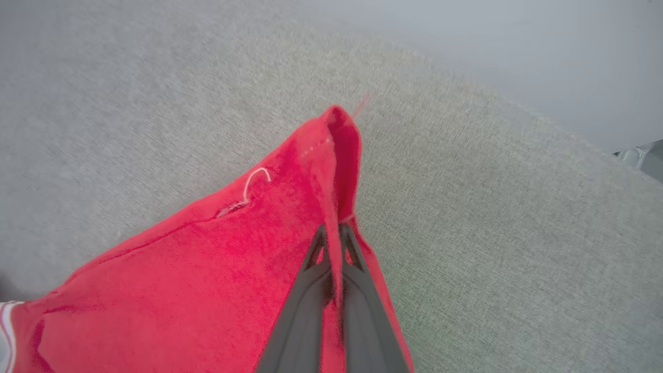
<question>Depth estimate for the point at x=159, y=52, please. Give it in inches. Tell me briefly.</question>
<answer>I'd say 7.8 in.</answer>
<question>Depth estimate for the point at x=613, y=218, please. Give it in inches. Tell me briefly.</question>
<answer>I'd say 6.7 in.</answer>
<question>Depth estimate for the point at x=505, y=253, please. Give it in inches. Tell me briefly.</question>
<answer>I'd say 6.3 in.</answer>
